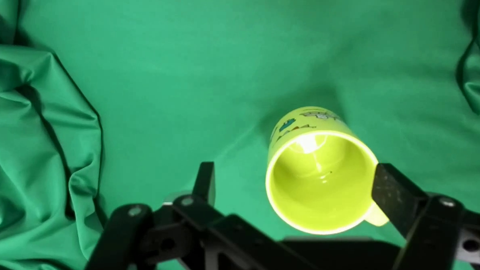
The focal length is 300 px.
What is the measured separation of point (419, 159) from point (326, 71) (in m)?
0.13

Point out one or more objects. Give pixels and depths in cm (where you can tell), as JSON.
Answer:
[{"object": "mug", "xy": [319, 193], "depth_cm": 28.4}, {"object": "handle", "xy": [377, 216]}]

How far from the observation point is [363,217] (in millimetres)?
221

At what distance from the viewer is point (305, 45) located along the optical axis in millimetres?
284

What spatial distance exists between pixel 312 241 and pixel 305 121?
0.516 feet

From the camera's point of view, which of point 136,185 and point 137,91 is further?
point 136,185

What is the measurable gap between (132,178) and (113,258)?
0.918 feet

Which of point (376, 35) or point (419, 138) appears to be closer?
point (376, 35)

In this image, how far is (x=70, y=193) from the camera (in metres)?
0.33

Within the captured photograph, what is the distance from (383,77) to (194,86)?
0.19 meters

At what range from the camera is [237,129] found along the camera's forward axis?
0.32m

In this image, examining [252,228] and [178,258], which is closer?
[252,228]

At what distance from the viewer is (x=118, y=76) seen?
0.31 metres

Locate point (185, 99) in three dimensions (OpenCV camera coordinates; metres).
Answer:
(-0.057, -0.038, 0.313)

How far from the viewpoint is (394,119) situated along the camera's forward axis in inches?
11.65

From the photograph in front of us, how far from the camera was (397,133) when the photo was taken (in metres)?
0.30

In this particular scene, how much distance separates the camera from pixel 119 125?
331mm

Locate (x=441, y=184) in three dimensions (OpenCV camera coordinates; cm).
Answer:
(21.1, 5.2, 30.9)
